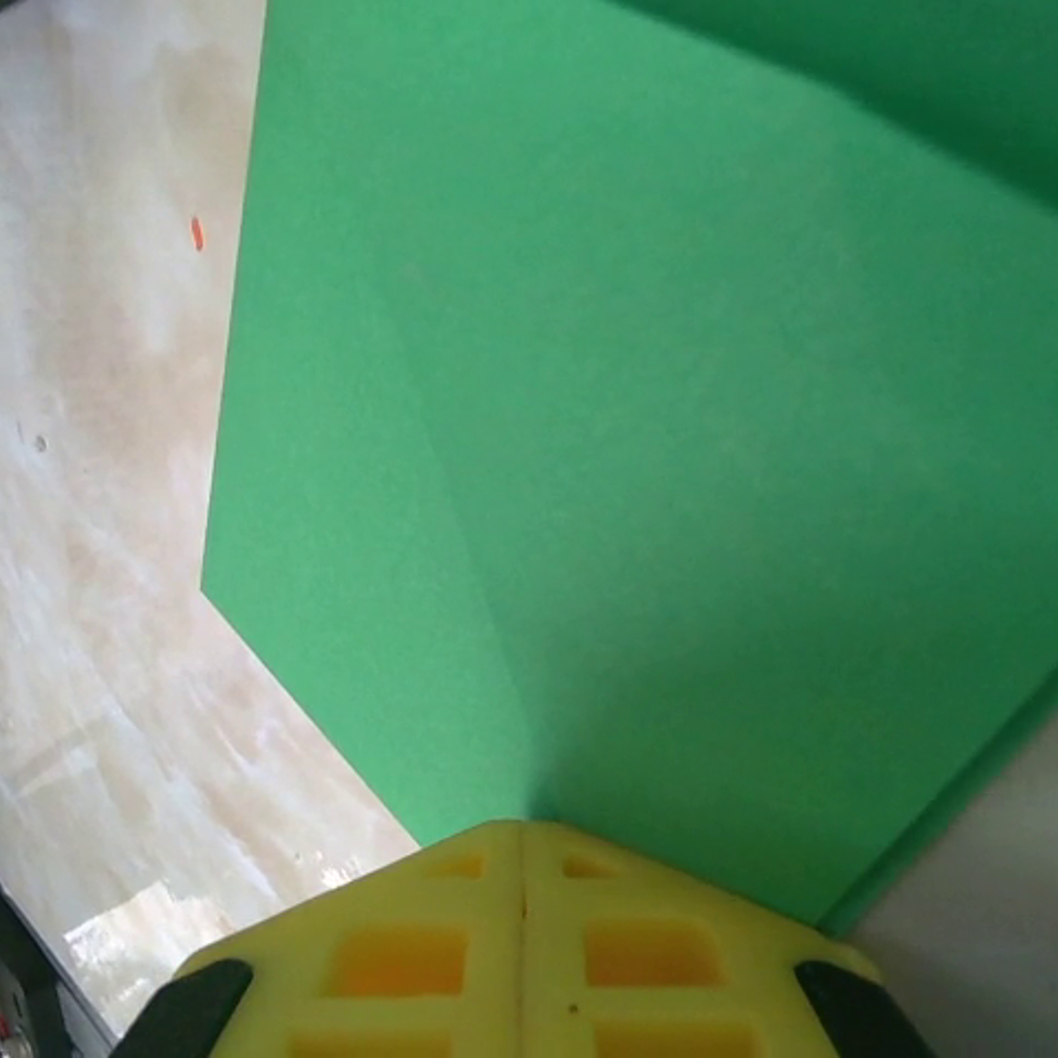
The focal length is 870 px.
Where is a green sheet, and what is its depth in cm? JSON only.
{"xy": [713, 441], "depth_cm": 6.5}
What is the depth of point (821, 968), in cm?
6.2
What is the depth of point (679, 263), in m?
0.063
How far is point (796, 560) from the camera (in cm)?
6.3
